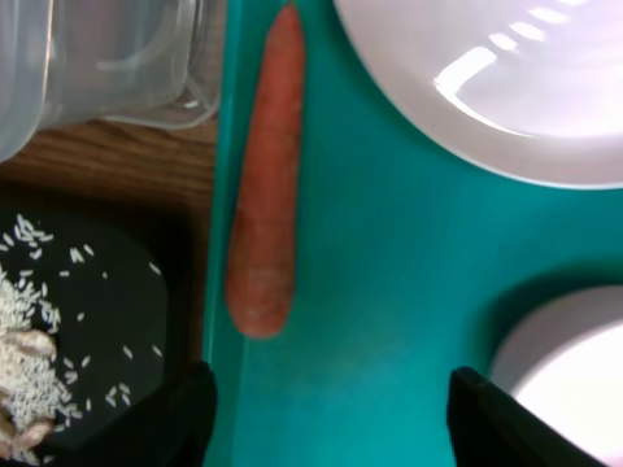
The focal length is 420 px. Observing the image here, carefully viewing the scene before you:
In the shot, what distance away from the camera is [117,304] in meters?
0.210

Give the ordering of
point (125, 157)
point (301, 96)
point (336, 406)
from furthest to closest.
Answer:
point (336, 406), point (125, 157), point (301, 96)

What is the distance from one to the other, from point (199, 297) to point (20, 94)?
13.6 cm

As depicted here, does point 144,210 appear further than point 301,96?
Yes

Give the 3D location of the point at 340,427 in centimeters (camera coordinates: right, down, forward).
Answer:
(1.5, 10.0, 21.6)

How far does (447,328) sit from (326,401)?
7.2 centimetres

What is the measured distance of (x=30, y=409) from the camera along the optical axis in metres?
0.235

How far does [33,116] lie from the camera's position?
0.276ft

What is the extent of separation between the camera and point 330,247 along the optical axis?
0.187 m

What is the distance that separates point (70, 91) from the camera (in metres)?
0.161

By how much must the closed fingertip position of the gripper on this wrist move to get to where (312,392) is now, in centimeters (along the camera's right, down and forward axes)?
(-0.4, 4.6, 11.7)

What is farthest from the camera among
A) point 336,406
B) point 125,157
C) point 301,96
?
point 336,406

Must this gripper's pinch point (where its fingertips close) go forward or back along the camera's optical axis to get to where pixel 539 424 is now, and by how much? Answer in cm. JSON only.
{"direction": "back", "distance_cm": 3.0}

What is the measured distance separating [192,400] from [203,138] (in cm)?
12.5

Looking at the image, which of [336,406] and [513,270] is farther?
[336,406]

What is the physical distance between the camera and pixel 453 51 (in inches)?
6.03

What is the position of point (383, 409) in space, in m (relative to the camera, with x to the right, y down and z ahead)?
(0.036, 0.088, 0.209)

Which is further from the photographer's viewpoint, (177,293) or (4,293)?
(4,293)

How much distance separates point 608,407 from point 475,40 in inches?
6.95

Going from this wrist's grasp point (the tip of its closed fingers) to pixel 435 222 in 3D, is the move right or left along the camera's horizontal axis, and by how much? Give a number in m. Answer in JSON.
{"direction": "right", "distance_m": 0.049}

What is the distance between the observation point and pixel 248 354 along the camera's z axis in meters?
0.210

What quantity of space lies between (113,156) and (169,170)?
26mm

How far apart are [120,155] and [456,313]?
165 millimetres

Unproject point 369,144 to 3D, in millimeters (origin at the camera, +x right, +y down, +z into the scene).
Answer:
(24, -36, 170)

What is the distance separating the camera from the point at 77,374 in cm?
22.6

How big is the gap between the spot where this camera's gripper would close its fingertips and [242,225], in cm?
8.4

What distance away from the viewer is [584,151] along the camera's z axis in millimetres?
155
